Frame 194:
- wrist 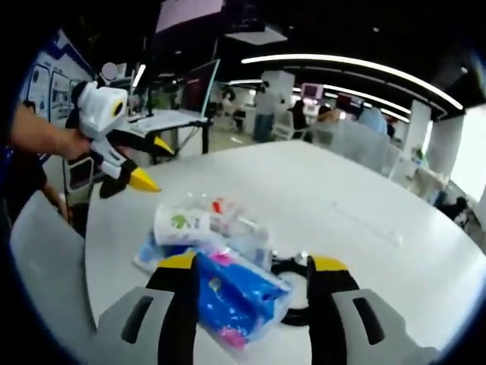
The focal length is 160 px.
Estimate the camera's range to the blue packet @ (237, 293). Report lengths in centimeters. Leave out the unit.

14.9

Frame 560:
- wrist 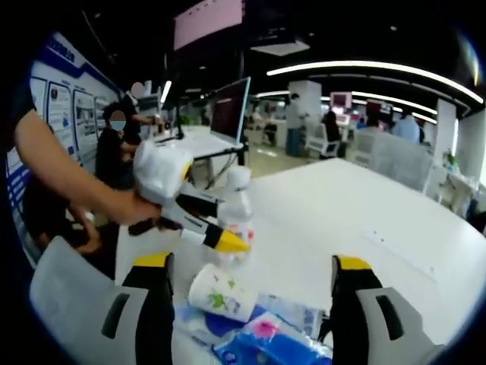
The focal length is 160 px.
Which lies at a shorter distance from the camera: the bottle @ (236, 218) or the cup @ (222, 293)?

cup

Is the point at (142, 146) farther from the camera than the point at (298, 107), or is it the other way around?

point at (298, 107)

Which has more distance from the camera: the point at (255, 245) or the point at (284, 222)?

point at (284, 222)

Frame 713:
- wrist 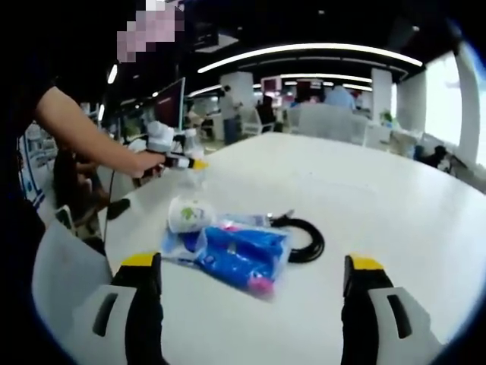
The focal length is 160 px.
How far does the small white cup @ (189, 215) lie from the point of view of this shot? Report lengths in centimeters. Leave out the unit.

26.6

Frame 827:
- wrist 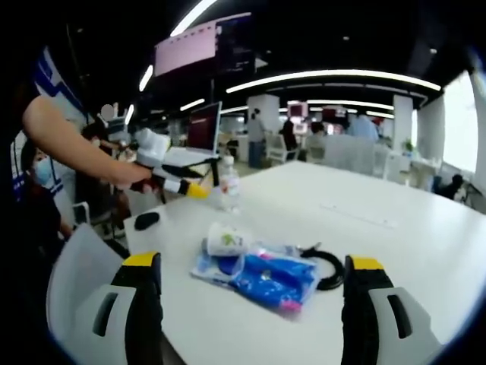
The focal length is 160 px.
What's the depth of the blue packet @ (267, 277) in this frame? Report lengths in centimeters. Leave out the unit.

24.4

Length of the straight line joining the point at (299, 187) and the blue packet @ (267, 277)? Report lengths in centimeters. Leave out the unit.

52.4

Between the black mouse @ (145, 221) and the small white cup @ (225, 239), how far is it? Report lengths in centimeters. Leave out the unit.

31.6

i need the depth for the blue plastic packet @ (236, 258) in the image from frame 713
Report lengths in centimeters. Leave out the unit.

22.4

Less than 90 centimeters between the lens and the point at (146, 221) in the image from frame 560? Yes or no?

Yes.

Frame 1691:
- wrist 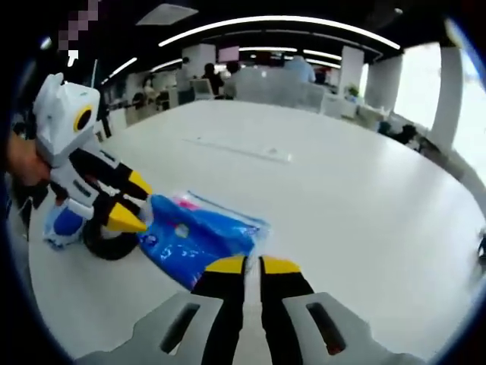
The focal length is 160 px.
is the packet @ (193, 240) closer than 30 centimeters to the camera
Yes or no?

Yes.

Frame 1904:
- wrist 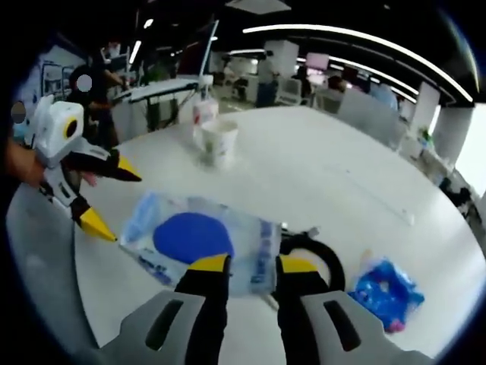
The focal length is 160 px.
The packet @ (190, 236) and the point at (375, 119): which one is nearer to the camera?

packet @ (190, 236)

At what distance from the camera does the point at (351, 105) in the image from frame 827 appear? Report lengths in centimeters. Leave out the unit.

437.2

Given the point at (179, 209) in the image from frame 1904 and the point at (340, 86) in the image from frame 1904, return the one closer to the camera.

point at (179, 209) in the image from frame 1904

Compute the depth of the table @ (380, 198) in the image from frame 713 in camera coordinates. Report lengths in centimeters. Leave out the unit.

35.0

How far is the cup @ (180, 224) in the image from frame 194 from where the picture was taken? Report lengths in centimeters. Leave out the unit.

20.8

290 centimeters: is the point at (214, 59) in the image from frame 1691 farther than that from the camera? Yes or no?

Yes.

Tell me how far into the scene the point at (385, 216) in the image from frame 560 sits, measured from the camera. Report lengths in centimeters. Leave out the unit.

37.9

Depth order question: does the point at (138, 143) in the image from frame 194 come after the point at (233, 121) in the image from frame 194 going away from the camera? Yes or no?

No.

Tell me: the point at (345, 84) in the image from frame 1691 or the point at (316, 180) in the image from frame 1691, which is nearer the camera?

point at (316, 180) in the image from frame 1691

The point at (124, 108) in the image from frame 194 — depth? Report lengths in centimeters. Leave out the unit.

16.9

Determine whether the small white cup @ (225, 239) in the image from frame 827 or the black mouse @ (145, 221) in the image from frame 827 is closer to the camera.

small white cup

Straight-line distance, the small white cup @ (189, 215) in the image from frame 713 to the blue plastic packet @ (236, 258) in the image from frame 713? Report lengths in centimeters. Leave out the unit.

11.0

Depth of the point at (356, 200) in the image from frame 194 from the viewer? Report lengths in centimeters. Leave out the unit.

43.6

